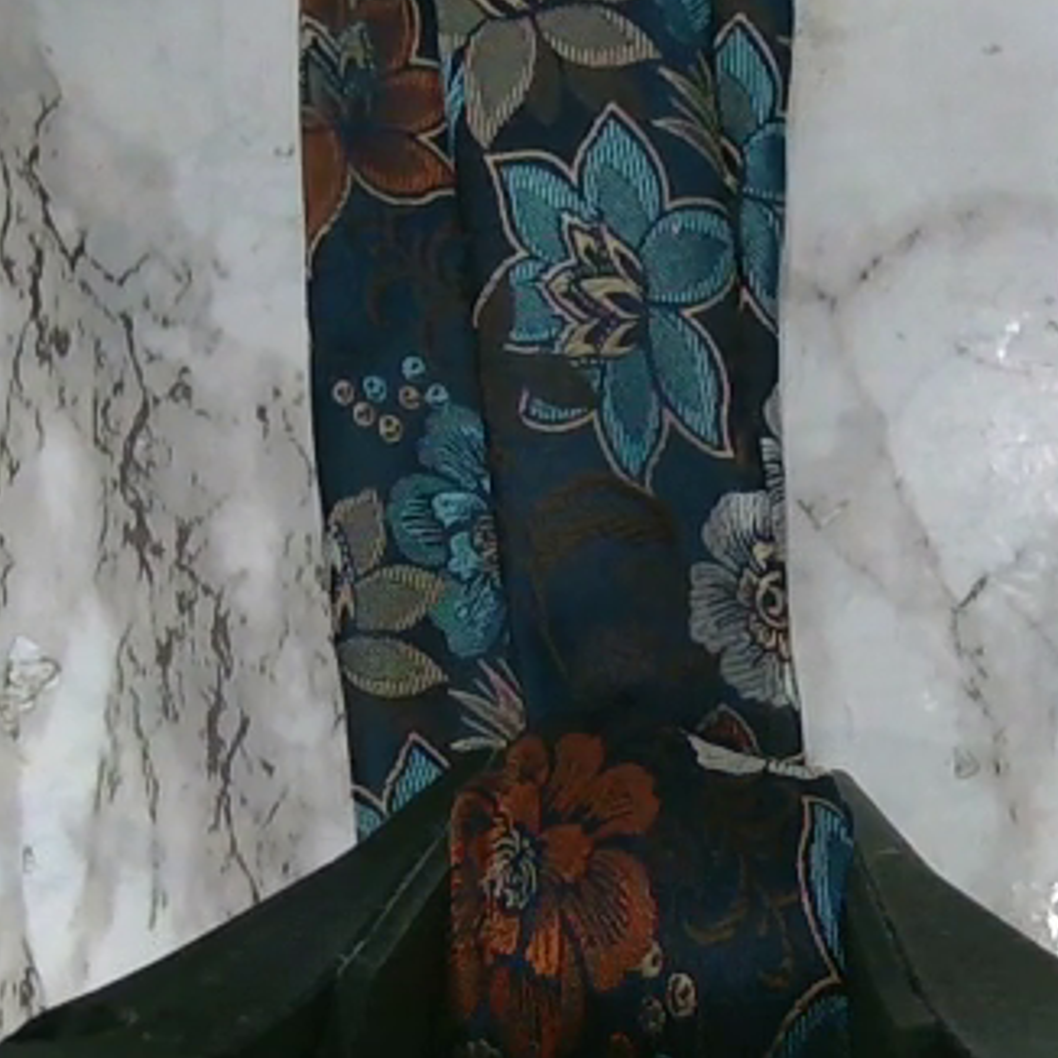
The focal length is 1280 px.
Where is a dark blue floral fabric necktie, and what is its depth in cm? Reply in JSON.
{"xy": [543, 30], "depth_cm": 14.3}
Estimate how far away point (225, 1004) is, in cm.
7.8
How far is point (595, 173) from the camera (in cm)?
14.1
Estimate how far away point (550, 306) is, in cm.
14.2
